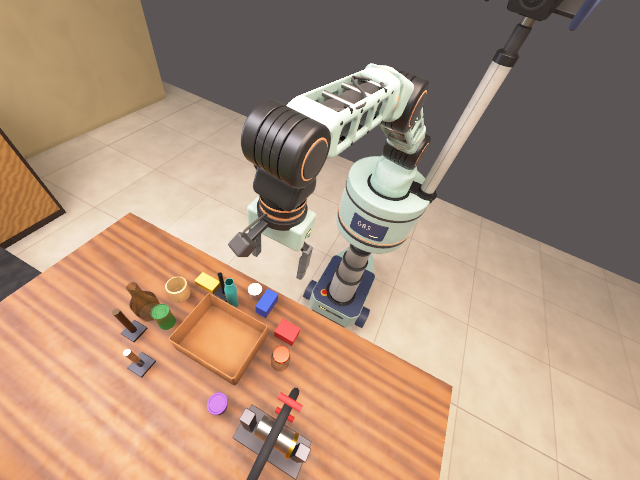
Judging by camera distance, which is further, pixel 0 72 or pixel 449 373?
pixel 0 72

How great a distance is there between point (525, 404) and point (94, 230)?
10.655ft

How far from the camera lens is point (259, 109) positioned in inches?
11.12

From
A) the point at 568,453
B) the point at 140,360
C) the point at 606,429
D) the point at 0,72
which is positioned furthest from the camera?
the point at 0,72

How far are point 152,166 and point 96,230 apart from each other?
2.687 feet

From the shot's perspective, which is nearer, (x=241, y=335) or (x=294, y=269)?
(x=241, y=335)

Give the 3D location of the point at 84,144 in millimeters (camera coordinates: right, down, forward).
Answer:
(-2254, -914, 2660)

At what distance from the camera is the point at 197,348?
99.8 centimetres

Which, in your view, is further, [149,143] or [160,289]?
[149,143]

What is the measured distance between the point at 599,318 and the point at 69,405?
344.8 cm

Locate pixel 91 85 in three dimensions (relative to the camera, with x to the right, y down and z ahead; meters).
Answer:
(-2.160, -1.461, 2.627)

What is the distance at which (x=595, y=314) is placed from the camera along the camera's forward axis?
2.351 m

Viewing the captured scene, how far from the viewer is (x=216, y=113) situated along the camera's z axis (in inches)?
132.35

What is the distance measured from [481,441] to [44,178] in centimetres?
373.3

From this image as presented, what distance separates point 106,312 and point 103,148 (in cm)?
237.8

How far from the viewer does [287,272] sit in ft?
6.992

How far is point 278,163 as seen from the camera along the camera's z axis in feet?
0.935

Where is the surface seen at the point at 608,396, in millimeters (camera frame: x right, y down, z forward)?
(1992, 1081, 1919)

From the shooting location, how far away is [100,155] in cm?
260.1

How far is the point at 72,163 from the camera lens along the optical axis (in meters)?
2.482

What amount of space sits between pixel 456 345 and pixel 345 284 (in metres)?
1.036

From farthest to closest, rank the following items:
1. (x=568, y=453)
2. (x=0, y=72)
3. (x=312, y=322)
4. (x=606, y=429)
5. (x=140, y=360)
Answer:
1. (x=0, y=72)
2. (x=606, y=429)
3. (x=568, y=453)
4. (x=312, y=322)
5. (x=140, y=360)

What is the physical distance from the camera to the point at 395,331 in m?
1.970
